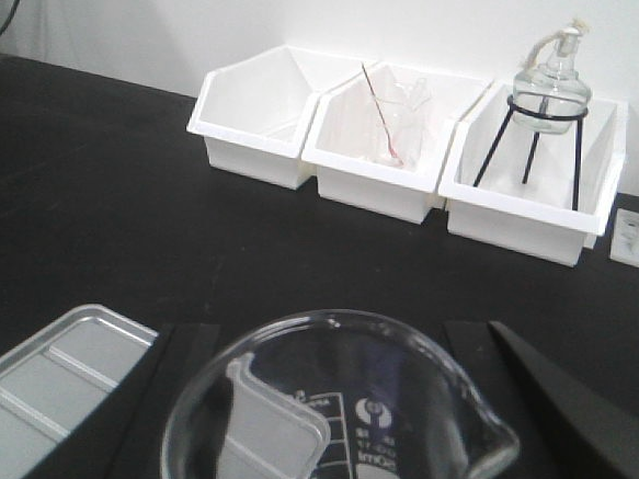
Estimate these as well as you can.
[request] What's the distance to the spot at (326, 379) from the camera position? (Unit: cm)
[reply] 11.0 centimetres
[request] Work out how far the spot at (93, 317) is from the camera's viewpoint. (Unit: cm)
[reply] 44.7 centimetres
[request] How far is the spot at (606, 306) from the spot at (389, 387)? (Unit: cm)
[reply] 45.4 centimetres
[request] how much behind the spot at (537, 354) is the spot at (125, 139)
(Unit: cm)
[reply] 66.6 centimetres
[request] Is the spot at (79, 29) more than 200 centimetres from where the picture was taken?
[reply] Nope
[request] Let me know the depth of the spot at (389, 387). (Unit: cm)
[reply] 10.8 centimetres
[request] I'd like to know the distance between the spot at (125, 139) and the spot at (79, 29). (Unit: cm)
[reply] 36.0 centimetres
